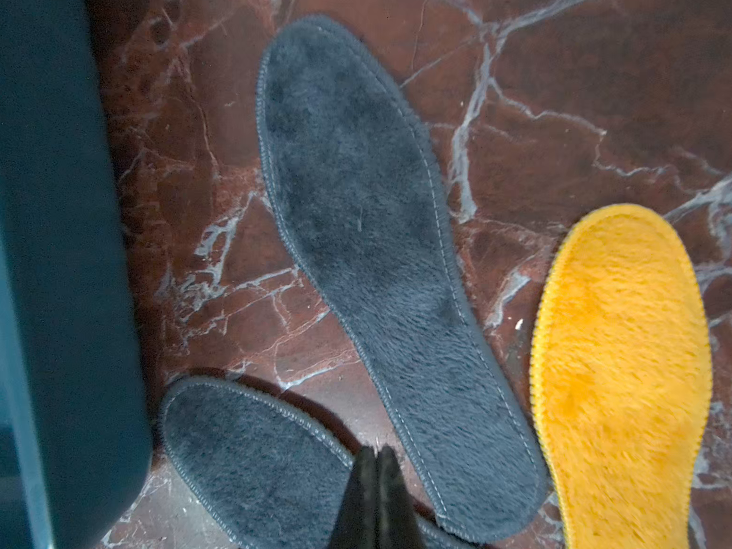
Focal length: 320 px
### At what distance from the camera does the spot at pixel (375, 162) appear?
around 6.1 in

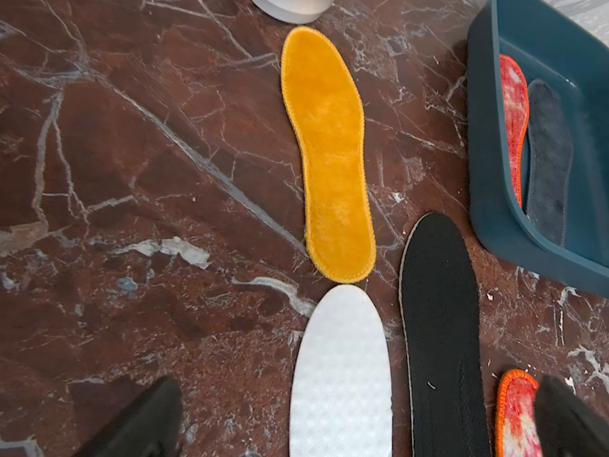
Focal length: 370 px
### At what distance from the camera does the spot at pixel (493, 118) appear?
around 12.6 in

